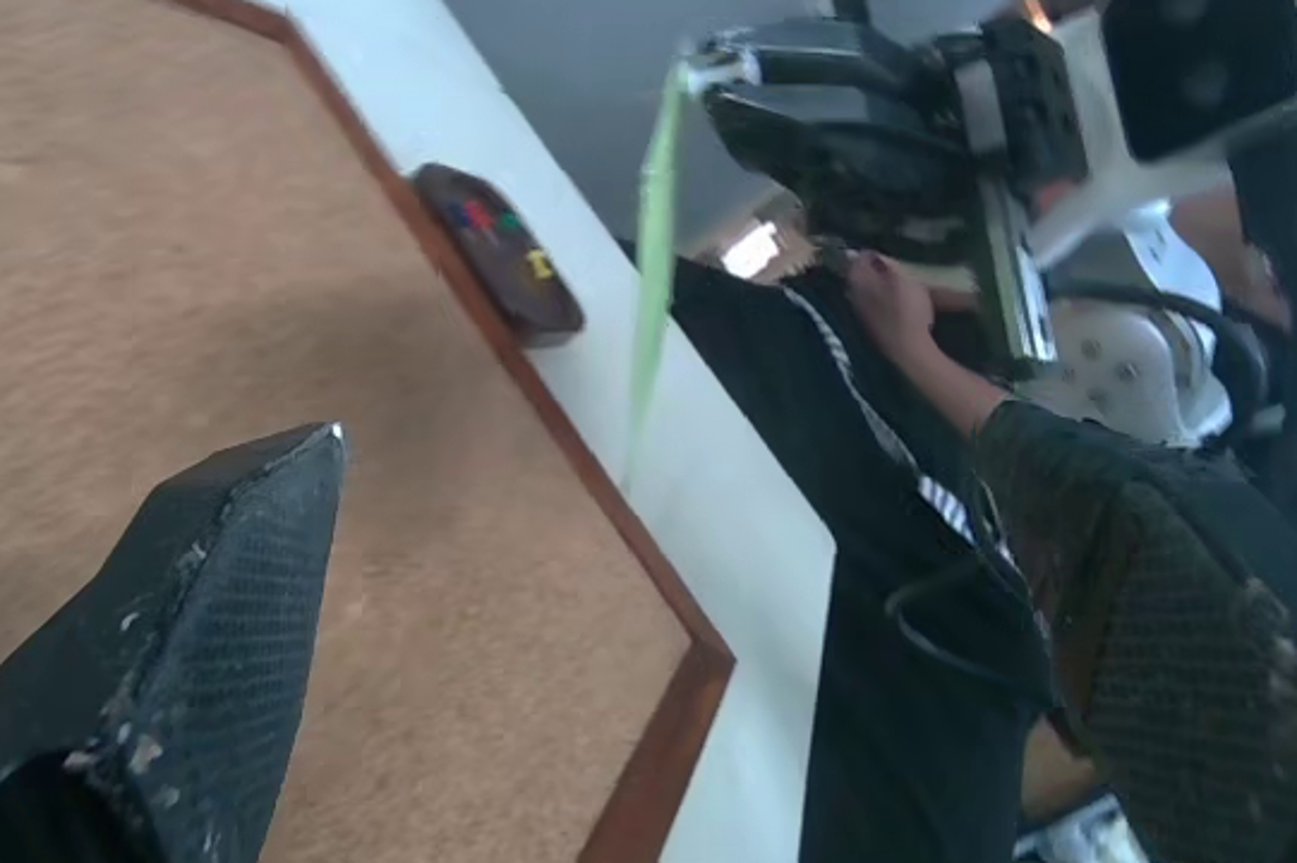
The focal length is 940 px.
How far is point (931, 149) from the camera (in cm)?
21.7
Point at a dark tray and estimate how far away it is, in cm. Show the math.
Location: (502, 252)
Edge pixels: (440, 164), (564, 344)
Size in the image = √((564 − 440)² + (344 − 164)²) = 219 px
Actual size ≈ 9.6 cm
Depth = focal length × actual size ÷ size in the image = 940 × 9.6 ÷ 219 = 41.2 cm
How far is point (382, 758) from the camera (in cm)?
17.0
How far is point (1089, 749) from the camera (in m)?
0.083
